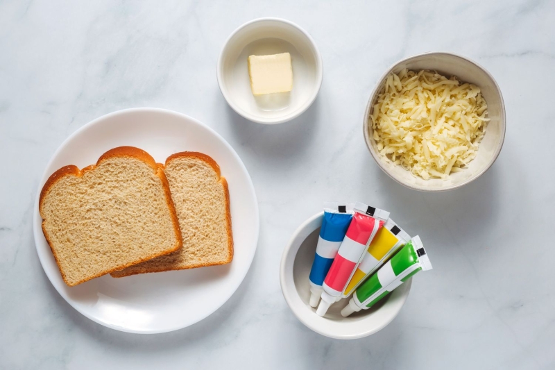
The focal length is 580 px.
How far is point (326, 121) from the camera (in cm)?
55.1
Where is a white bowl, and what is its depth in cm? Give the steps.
Pixel: (492, 128)
Edge pixels: (420, 189), (470, 60)
Apparent span = √((470 - 420)² + (189 - 60)²) = 138 px
Real span ≈ 12.0 cm
Distance = focal length · real span / apparent span = 580 · 12.0 / 138 = 50.4 cm
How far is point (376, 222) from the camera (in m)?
0.478
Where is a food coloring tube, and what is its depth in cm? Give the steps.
Pixel: (351, 253)
Edge pixels: (318, 314), (373, 207)
Apparent span = √((373 - 318)² + (314 - 207)²) = 120 px
Real span ≈ 10.0 cm
Distance = focal length · real span / apparent span = 580 · 10.0 / 120 = 48.3 cm
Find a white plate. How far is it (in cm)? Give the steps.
Pixel: (158, 287)
Edge pixels: (152, 108), (158, 331)
Apparent span = √((158 - 152)² + (331 - 108)²) = 223 px
Real span ≈ 20.9 cm
Distance = focal length · real span / apparent span = 580 · 20.9 / 223 = 54.4 cm
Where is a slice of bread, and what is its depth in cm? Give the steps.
Pixel: (108, 214)
Edge pixels: (48, 241), (168, 188)
Apparent span = √((168 - 48)² + (241 - 188)²) = 131 px
Real span ≈ 11.9 cm
Distance = focal length · real span / apparent span = 580 · 11.9 / 131 = 52.7 cm
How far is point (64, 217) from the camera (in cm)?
52.9
